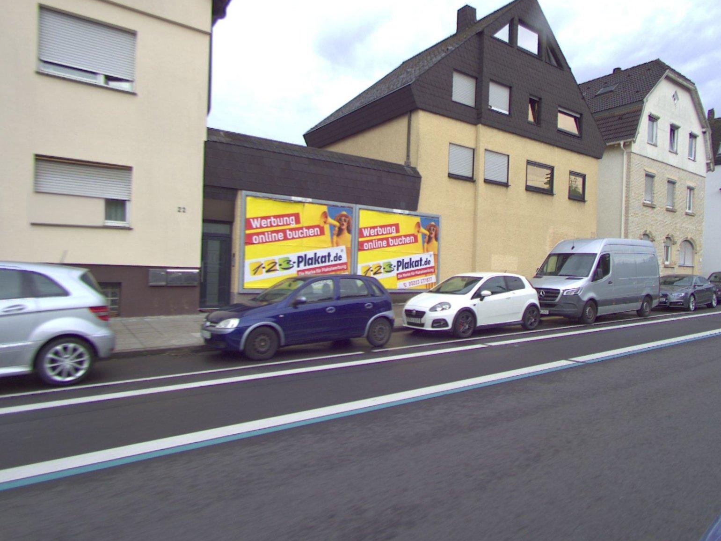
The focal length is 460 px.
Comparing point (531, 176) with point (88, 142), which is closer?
point (88, 142)

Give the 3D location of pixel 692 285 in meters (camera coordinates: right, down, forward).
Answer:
(12.88, 0.57, 17.60)

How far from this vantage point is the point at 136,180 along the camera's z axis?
1156 centimetres

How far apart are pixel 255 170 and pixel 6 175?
5.62 meters

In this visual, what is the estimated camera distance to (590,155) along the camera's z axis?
22315mm

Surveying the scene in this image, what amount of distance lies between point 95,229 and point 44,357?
232 inches

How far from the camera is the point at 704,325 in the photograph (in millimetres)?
12355

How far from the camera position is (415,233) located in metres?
16.8

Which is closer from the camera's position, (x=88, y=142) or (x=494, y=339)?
(x=494, y=339)

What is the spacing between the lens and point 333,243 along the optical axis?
1495cm

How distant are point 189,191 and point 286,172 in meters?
2.90

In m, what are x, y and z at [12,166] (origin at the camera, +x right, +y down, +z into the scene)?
(-7.48, -2.15, 10.24)

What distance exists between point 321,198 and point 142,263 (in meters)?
5.47

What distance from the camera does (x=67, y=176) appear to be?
1092 centimetres

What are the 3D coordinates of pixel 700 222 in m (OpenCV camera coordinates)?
(22.19, -3.00, 29.52)

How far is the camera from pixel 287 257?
1410cm

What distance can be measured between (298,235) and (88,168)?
5.66m

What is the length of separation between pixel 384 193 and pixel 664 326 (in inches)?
358

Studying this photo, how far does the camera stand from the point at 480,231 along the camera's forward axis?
18.3 meters

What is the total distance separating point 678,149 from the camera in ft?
90.4

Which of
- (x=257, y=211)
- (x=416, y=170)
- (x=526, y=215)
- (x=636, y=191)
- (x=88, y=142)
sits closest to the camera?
(x=88, y=142)

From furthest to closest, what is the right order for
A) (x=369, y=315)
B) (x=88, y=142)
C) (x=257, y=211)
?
(x=257, y=211)
(x=88, y=142)
(x=369, y=315)
